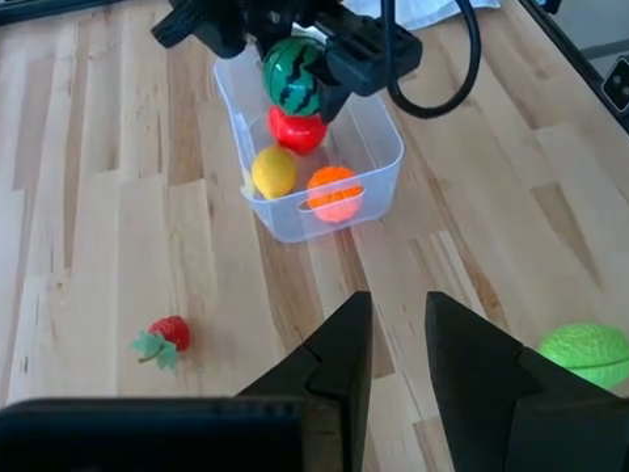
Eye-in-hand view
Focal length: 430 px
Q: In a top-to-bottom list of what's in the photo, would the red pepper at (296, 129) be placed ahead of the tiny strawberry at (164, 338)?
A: yes
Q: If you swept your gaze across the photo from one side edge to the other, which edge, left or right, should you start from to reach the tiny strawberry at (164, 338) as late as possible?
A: right
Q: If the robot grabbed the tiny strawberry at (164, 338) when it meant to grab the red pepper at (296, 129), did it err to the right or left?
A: left
